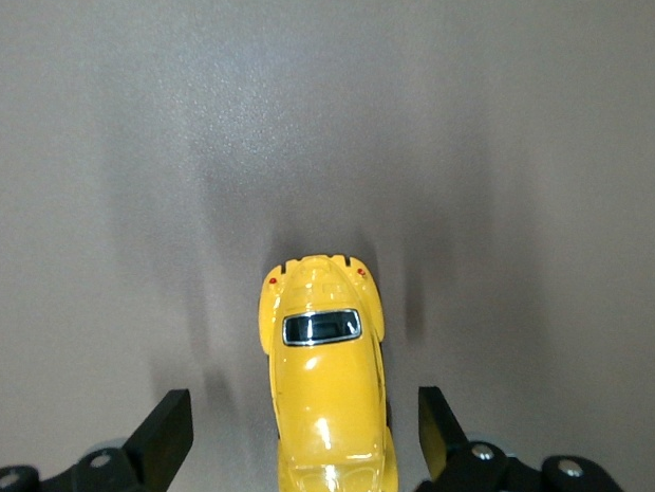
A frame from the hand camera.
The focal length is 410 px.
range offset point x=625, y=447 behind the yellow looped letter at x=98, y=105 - Yellow looped letter not visible.
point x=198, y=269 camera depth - 166 mm.
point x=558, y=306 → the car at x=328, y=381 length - 107 mm.
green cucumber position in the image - Green cucumber not found.
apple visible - No.
